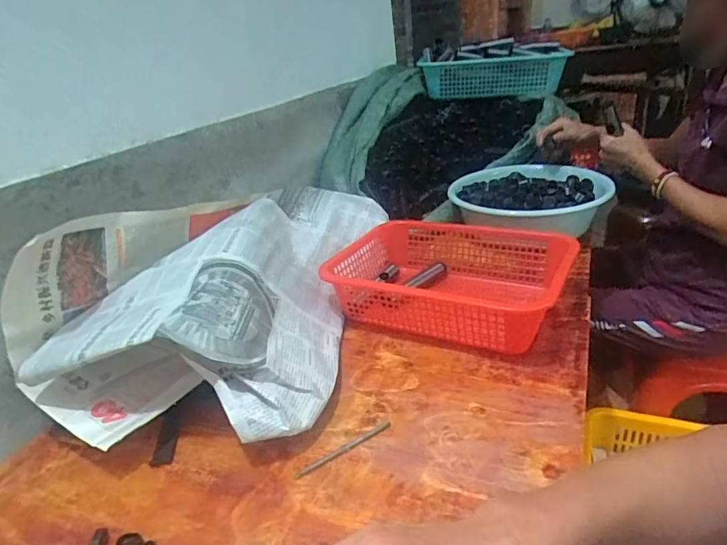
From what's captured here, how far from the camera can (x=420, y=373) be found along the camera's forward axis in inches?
23.88

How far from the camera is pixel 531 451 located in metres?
0.476

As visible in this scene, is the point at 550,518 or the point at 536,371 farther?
the point at 536,371

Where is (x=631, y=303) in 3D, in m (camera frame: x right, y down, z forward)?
(0.497, 0.058, 0.882)

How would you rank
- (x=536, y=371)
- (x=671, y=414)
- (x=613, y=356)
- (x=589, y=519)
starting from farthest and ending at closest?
(x=613, y=356) → (x=671, y=414) → (x=536, y=371) → (x=589, y=519)

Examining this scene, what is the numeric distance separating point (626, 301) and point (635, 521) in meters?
0.665

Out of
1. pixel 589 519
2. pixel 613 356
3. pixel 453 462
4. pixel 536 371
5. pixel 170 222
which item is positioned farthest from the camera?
pixel 613 356

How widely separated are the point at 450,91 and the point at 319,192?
388mm

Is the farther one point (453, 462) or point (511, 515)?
point (453, 462)

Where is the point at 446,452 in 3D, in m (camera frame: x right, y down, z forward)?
(0.085, 0.186, 0.490)

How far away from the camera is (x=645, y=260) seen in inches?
36.86

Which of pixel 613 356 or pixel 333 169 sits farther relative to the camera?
pixel 613 356

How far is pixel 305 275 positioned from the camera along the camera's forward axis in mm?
746

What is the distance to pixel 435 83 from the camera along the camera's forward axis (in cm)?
98.9

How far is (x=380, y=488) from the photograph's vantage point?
46.0cm

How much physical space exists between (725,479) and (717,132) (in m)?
0.615

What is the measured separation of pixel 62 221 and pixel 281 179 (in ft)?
1.325

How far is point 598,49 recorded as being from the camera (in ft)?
3.698

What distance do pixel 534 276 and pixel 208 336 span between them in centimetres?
50.0

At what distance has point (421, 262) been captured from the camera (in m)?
0.828

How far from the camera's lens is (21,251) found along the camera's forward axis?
524mm

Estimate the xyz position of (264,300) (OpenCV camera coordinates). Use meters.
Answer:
(-0.127, 0.036, 0.609)

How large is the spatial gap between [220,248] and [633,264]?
80.3cm
